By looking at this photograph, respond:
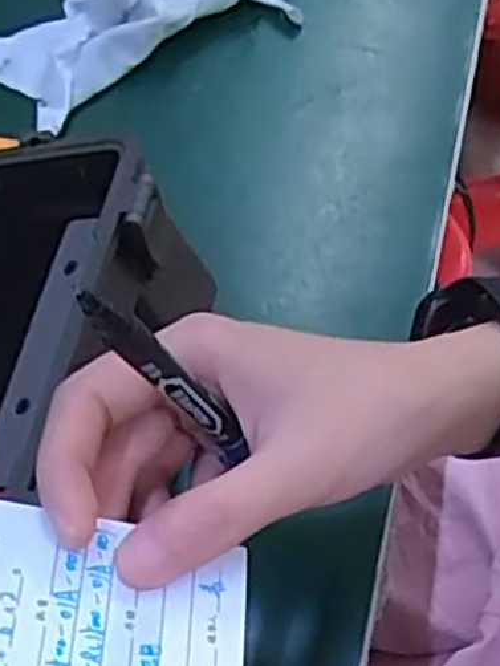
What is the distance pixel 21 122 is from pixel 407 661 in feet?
1.158

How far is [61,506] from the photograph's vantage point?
0.762ft

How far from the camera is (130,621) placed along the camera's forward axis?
0.767 feet

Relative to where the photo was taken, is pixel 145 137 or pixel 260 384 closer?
pixel 260 384

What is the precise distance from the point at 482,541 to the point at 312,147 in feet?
0.728

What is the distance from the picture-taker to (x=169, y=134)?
0.462 metres

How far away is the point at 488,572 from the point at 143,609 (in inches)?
10.94

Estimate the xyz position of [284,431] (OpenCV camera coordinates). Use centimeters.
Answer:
(1.0, 2.8, 25.5)

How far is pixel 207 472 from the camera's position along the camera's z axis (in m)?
0.297

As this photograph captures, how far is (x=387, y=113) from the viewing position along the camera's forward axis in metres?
0.476

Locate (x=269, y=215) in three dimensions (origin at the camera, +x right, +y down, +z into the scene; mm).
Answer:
(10, -54, 433)

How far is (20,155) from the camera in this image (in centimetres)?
36.1

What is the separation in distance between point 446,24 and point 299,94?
151 mm

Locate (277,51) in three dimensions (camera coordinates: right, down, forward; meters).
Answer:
(0.016, -0.143, 0.489)

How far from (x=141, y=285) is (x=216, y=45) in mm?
204

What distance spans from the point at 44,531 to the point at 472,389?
13.9cm

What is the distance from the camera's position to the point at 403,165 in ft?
1.514

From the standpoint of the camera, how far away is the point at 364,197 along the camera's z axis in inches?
17.58

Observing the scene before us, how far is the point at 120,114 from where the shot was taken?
18.52 inches
